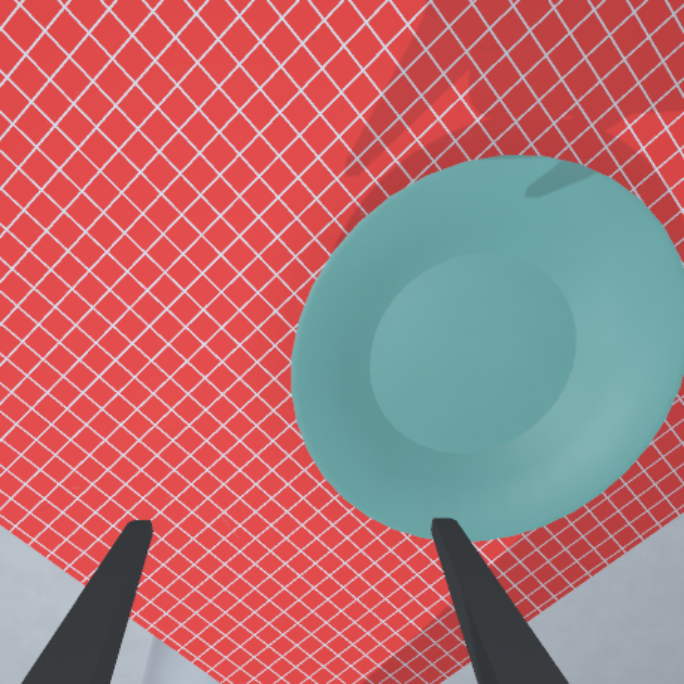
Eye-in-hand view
how far r the fingers from the plate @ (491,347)
1. 14.7 centimetres
2. 9.3 centimetres
Answer:
1. 14.7 centimetres
To aim at point (143,216), where should the TCP go, across and up or down?
1. left: 6.1 centimetres and down: 4.5 centimetres
2. right: 6.1 centimetres and up: 4.5 centimetres
3. left: 6.1 centimetres and up: 4.5 centimetres
4. right: 6.1 centimetres and down: 4.5 centimetres
Answer:
3. left: 6.1 centimetres and up: 4.5 centimetres
lateral delta fingertips to point (11,195)
1. left: 11.3 centimetres
2. right: 11.3 centimetres
Answer:
1. left: 11.3 centimetres
aligned with point (90,204) within 4.9 centimetres?
1. No
2. Yes
Answer:
1. No
find the forward offset of point (90,204) from the fingertips along the gripper's axis
1. 12.2 centimetres
2. 5.6 centimetres
Answer:
1. 12.2 centimetres
Measured only along the gripper's pointing direction, how far away from the fingertips is point (11,195)?
1. 4.1 centimetres
2. 7.1 centimetres
3. 12.1 centimetres
Answer:
3. 12.1 centimetres
If the end effector travels 30 centimetres straight along where it's pointed, does it stop short of point (143,216)?
1. No
2. Yes
Answer:
1. No
